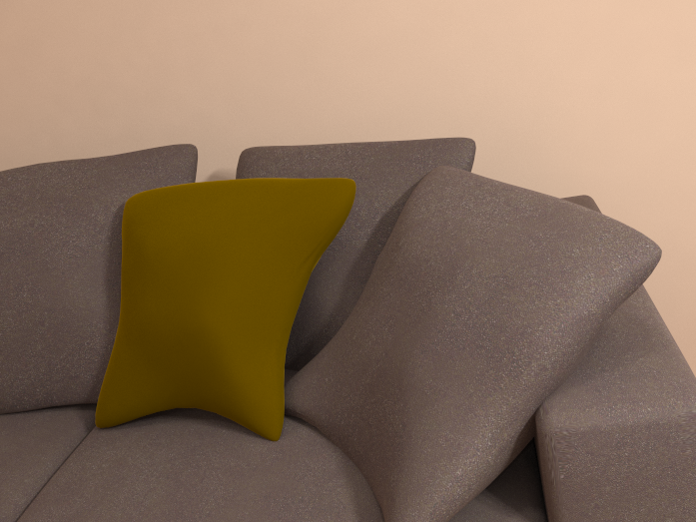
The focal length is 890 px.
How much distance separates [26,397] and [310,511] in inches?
38.4

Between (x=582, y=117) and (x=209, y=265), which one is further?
(x=582, y=117)

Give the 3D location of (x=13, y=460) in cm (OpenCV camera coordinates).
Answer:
(-73, 44, 199)

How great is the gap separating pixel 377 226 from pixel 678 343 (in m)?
1.29

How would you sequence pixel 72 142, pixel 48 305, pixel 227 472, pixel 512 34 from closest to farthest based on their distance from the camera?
pixel 227 472 < pixel 48 305 < pixel 512 34 < pixel 72 142

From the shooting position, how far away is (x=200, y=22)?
8.54 feet

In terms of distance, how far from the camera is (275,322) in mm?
1819

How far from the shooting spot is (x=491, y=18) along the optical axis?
2501 mm

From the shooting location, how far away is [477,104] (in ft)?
8.47

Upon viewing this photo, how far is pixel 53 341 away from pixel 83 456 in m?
0.33

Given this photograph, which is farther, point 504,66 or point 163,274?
point 504,66

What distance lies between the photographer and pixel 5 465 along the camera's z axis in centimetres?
197

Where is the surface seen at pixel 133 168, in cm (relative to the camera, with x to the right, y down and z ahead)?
(-54, -23, 228)

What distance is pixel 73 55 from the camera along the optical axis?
105 inches

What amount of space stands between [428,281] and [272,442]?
0.49m

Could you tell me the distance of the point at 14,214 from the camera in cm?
222

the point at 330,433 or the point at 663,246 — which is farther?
the point at 663,246

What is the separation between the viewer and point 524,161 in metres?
2.62

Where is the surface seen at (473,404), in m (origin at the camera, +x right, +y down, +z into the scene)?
(0.20, 0.22, 1.36)

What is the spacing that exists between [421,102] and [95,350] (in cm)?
116

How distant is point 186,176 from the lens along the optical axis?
2286mm

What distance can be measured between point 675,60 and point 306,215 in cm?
130

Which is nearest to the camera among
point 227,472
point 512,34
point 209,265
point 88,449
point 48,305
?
point 227,472
